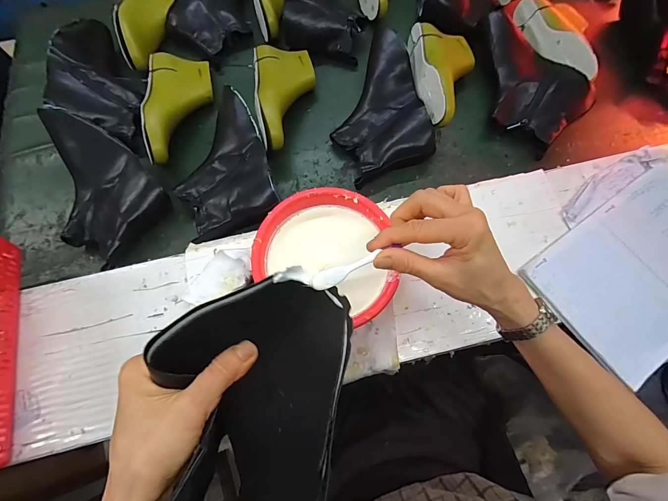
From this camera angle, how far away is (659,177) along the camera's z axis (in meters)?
0.514

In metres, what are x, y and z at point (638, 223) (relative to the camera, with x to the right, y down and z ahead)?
(0.471, -0.043, 0.496)

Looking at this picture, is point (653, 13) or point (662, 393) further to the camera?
point (653, 13)

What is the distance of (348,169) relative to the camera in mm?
580

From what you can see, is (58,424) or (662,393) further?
(662,393)

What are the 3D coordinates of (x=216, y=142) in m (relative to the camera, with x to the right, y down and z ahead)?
(-0.213, -0.195, 0.578)

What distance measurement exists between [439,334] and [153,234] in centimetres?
48.5

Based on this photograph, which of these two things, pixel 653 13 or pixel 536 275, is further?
pixel 653 13

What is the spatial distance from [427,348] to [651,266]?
0.357 m

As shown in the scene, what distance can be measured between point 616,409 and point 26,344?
0.714 meters

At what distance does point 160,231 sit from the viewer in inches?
21.49

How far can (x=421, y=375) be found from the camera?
1.613 feet

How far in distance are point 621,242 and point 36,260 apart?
0.943 meters

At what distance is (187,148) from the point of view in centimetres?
62.8

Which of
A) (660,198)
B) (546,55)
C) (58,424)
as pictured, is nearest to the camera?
(58,424)

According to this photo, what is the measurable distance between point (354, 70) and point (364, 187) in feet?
0.939

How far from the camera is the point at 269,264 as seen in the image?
437 millimetres

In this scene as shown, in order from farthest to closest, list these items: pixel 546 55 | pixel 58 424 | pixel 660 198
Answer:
pixel 546 55 > pixel 660 198 > pixel 58 424

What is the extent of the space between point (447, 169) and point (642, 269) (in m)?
0.324

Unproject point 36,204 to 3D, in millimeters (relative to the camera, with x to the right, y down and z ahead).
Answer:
(-540, -84, 582)

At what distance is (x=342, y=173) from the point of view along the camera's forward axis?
579 millimetres

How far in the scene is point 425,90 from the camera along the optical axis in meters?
0.571

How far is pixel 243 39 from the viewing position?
2.244 ft
